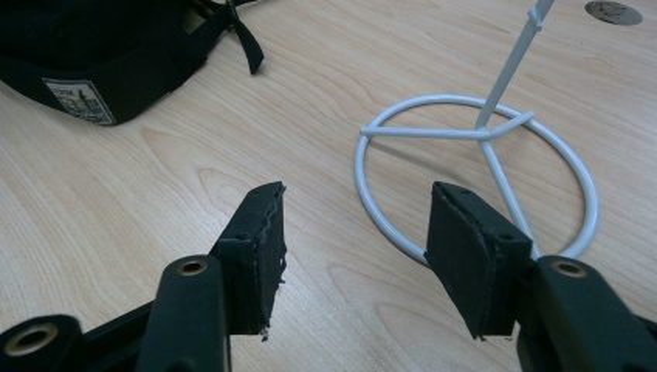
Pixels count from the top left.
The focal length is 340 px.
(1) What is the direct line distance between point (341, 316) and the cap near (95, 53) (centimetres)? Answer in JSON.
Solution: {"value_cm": 21.2}
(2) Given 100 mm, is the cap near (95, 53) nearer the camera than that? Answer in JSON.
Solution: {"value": false}
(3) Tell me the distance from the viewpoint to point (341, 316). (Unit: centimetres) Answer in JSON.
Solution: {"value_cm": 15.0}
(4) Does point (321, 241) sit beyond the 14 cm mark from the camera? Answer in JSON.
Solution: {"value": true}
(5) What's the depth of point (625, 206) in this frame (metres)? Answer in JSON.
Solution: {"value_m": 0.187}
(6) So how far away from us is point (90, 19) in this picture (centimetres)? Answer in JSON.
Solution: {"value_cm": 19.8}
